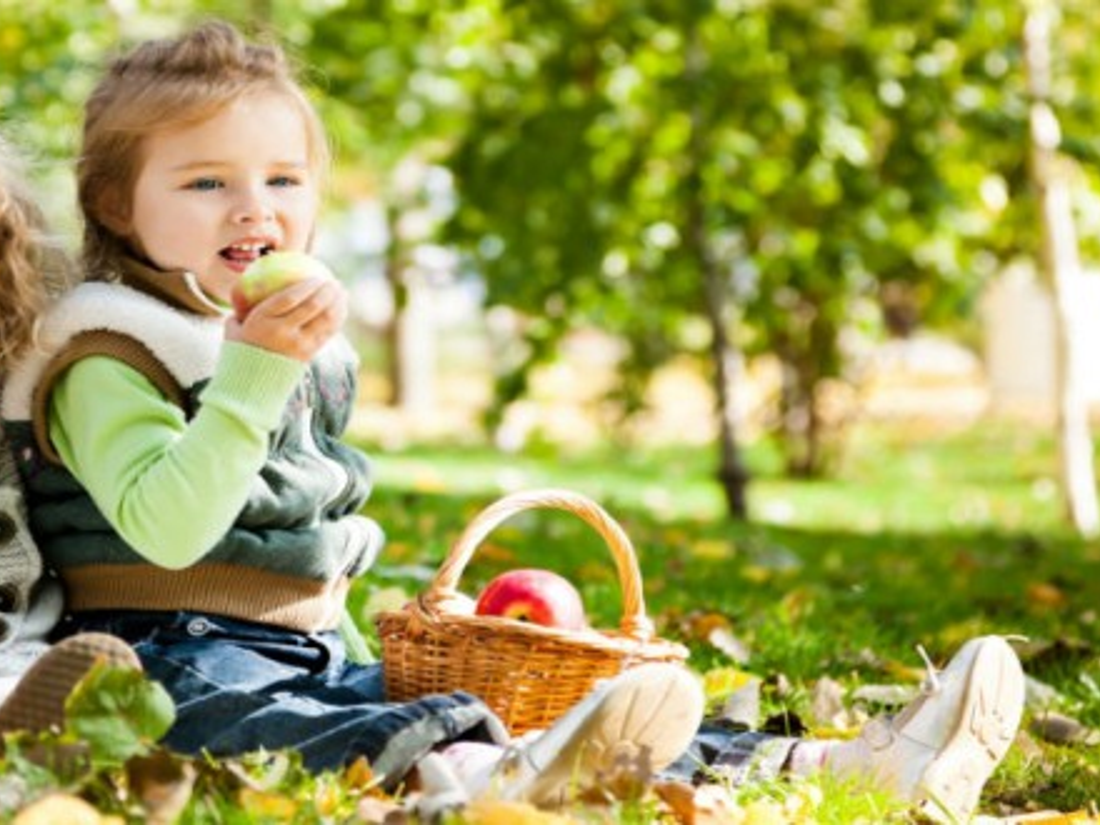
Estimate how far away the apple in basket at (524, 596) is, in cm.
288.5
